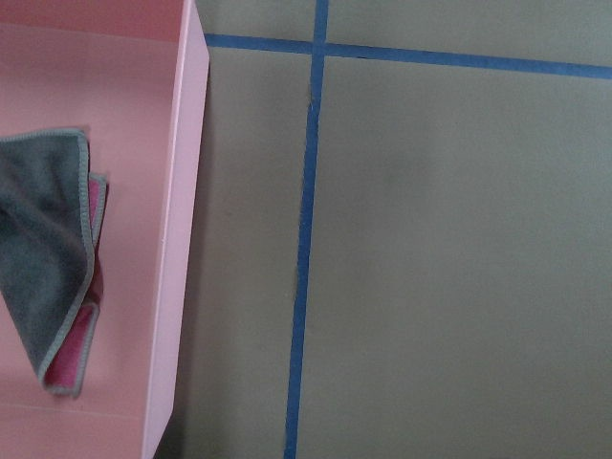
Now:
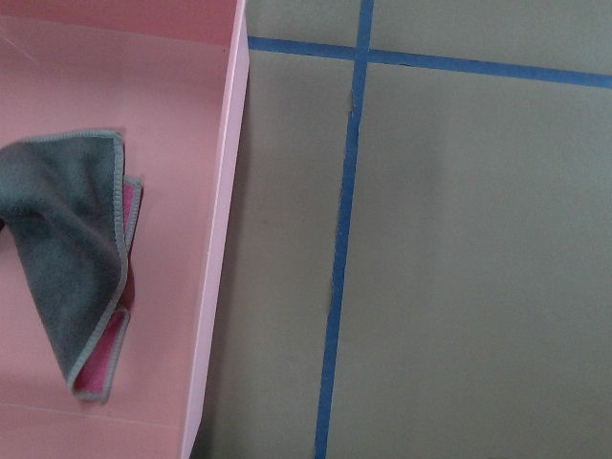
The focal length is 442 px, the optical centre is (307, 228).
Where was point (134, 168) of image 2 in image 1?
[99, 165]
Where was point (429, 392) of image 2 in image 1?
[395, 376]
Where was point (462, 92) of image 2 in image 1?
[418, 82]
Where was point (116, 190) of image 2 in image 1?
[81, 187]
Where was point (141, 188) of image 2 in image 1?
[106, 184]
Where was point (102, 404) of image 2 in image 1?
[75, 398]
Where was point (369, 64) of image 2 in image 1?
[326, 58]
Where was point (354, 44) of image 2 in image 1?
[311, 38]
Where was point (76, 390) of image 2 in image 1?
[47, 384]
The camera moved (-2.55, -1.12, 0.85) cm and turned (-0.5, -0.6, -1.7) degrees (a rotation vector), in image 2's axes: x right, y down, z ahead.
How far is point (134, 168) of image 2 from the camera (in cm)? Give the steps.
In image 1: (99, 165)
Lens distortion: small
Without the rotation = (99, 165) rotated by (0.5, 0.6, 1.7) degrees = (106, 155)
Disparity in x = 106 - 134 = -28 px
Pixels from centre = 106 - 307 = -201 px
Depth = (focal length · move right - pixels from centre · move ahead) / disparity = (442 · (-2.55) - (-201) · 0.85) / (-28) = (-1127.1 - (-170.85)) / (-28) = -956.25 / (-28) = 34.2 cm
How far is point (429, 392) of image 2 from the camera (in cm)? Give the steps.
In image 1: (395, 376)
Lens distortion: small
Without the rotation = (395, 376) rotated by (0.5, 0.6, 1.7) degrees = (395, 375)
Disparity in x = 395 - 429 = -34 px
Pixels from centre = 395 - 307 = 88 px
Depth = (focal length · move right - pixels from centre · move ahead) / disparity = (442 · (-2.55) - 88 · 0.85) / (-34) = (-1127.1 - 74.8) / (-34) = -1201.9 / (-34) = 35.4 cm
